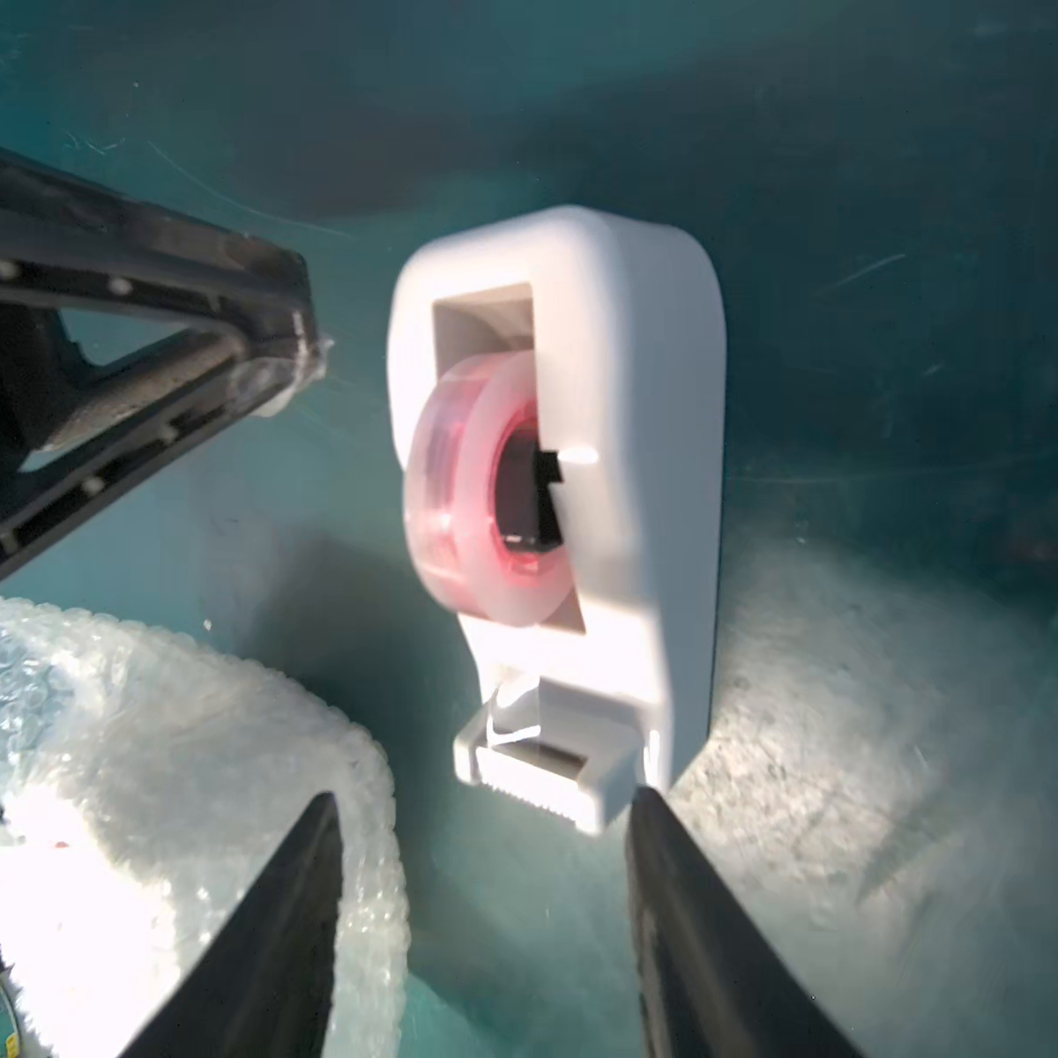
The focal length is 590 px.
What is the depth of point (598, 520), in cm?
10.8
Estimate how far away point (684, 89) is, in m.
0.129
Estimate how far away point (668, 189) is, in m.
0.133
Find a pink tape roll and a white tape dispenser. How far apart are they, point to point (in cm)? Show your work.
Pink tape roll: at (490, 582), depth ≈ 10.8 cm
White tape dispenser: at (555, 332), depth ≈ 10.2 cm
Difference in the image plane ≈ 4.2 cm
Depth difference = 10.8 - 10.2 = 0.6 cm
Total distance = sqrt(difference in the image plane^2 + depth difference^2) = sqrt(4.2^2 + 0.6^2) = 4.2 cm
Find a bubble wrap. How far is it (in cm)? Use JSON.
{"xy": [155, 755], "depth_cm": 19.1}
